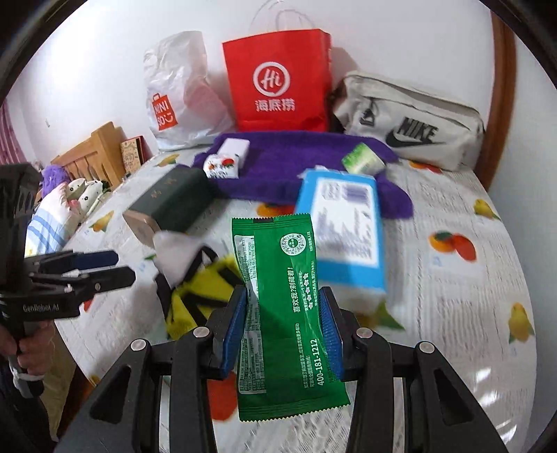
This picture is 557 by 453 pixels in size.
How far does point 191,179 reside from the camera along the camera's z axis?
27.8 cm

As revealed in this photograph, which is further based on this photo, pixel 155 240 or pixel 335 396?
pixel 155 240

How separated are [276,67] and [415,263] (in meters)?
0.450

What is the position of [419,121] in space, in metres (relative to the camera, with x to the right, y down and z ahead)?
(0.278, -0.235, 0.326)

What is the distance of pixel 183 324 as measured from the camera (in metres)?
0.146

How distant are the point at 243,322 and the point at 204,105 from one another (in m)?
0.520

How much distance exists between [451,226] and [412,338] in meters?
0.199

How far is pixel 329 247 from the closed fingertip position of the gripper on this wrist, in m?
0.067

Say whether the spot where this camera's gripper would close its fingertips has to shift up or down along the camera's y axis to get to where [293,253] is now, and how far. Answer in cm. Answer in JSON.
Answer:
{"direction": "up", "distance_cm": 2.6}

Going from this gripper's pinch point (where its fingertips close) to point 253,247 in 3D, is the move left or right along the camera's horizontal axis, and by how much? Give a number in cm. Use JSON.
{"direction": "left", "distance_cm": 1.9}

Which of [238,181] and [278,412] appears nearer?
[278,412]

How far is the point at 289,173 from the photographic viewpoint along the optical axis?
14.12 inches

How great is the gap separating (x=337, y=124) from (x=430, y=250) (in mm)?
397

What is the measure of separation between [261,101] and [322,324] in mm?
490

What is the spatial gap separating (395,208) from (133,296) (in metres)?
0.370

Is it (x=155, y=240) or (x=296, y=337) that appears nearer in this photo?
(x=296, y=337)

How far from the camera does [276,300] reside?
117 mm

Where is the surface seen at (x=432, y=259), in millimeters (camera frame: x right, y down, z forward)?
(187, 28, 221)

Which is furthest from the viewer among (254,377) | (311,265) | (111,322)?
(111,322)

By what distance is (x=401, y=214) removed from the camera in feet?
0.896

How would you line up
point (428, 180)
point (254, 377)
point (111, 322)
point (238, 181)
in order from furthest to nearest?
point (428, 180) > point (238, 181) > point (111, 322) > point (254, 377)

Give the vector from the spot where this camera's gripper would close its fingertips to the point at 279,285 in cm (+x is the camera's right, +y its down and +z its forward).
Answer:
(-0.3, -0.8, -0.7)

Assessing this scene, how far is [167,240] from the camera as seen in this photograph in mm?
214

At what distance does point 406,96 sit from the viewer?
12.46 inches

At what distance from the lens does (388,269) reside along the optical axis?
0.725ft

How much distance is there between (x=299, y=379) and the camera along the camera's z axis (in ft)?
0.293

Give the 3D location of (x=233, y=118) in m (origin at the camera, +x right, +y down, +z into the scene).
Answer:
(-0.137, -0.323, 0.513)
